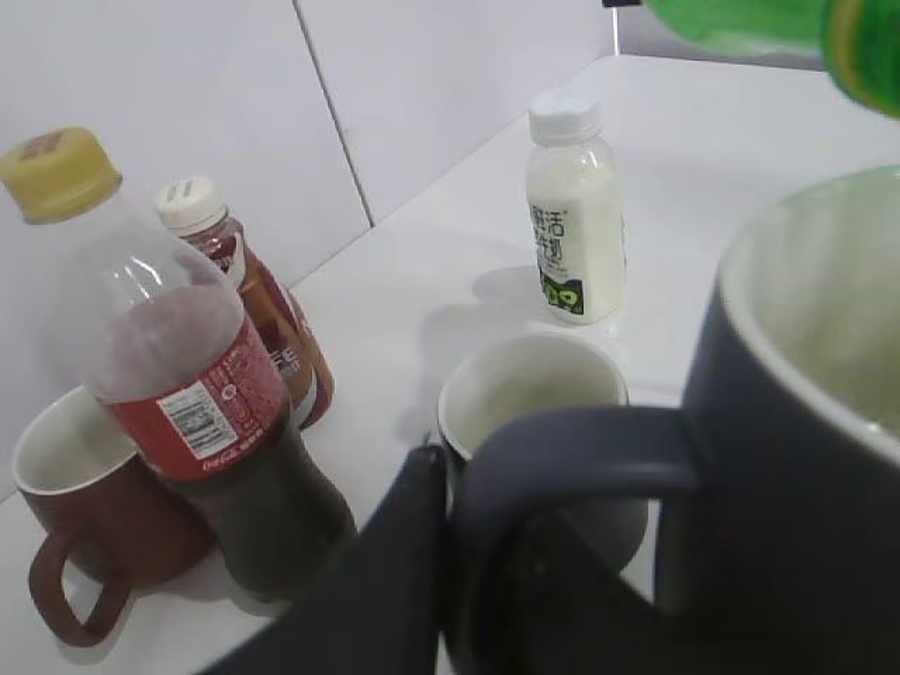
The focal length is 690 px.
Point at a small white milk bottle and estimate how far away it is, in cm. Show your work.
Position in the image: (575, 211)
Endpoints: (530, 214), (621, 204)
Span in the image = √((621 − 530)² + (214 − 204)²) = 92 px
Real span ≈ 5.4 cm
Distance from the camera = focal length × real span ÷ span in the image = 690 × 5.4 ÷ 92 = 40.5 cm
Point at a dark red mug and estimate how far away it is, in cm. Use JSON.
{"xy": [85, 492], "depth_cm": 31.0}
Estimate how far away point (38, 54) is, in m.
0.379
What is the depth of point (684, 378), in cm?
39.3
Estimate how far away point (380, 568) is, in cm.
8.0
